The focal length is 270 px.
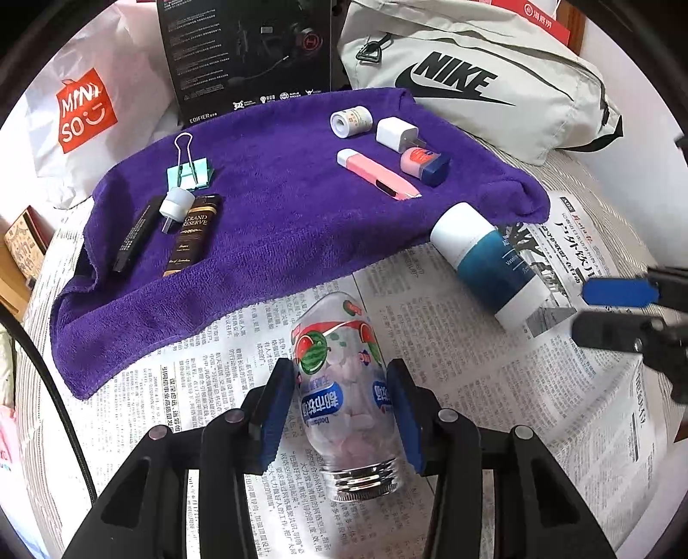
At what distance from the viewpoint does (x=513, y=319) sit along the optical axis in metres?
0.114

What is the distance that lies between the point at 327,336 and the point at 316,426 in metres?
0.035

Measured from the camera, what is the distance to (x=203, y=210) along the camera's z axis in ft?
0.527

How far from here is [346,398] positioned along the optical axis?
90mm

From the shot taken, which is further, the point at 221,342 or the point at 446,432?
the point at 221,342

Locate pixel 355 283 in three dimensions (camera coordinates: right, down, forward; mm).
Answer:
(9, -8, 149)

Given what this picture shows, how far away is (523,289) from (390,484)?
110mm

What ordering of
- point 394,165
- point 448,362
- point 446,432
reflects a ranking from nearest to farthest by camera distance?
point 446,432
point 448,362
point 394,165

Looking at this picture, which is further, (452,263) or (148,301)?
(452,263)

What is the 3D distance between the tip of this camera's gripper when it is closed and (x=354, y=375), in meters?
0.038

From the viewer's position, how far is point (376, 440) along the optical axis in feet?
0.277

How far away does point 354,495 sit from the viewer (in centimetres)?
7.6

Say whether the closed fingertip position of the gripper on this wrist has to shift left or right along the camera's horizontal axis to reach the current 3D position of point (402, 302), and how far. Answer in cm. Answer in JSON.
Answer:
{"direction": "right", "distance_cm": 3.5}

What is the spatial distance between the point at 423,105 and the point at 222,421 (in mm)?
362

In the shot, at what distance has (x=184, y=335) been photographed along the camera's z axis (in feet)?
0.419

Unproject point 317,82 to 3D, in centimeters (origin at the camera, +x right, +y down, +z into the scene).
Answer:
(-3.1, -29.4, 27.0)

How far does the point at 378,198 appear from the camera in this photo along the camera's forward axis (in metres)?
0.178

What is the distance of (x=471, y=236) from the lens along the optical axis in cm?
12.5

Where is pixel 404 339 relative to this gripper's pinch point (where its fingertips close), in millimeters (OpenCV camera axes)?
(33, -13, 2)

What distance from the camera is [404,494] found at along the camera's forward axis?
92mm

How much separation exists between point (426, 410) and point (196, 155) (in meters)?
0.286

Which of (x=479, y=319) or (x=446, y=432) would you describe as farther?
(x=479, y=319)

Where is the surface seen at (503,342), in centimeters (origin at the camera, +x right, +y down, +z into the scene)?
(9.5, 2.5, 13.1)

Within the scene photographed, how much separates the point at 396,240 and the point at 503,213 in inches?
3.81

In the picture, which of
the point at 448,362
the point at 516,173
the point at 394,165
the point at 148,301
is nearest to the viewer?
the point at 148,301

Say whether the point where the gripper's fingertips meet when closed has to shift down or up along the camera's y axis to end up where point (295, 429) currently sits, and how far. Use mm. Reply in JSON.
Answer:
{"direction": "down", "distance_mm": 26}

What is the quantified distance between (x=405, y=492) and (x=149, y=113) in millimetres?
428
